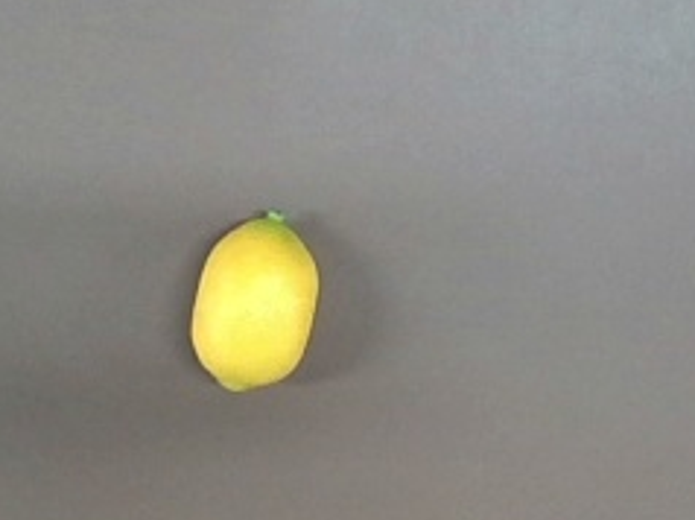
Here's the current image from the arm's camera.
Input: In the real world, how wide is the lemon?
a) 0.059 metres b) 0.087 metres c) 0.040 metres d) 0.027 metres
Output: a) 0.059 metres
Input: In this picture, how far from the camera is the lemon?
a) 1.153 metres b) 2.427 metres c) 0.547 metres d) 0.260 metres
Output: c) 0.547 metres
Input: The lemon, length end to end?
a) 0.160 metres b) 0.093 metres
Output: b) 0.093 metres
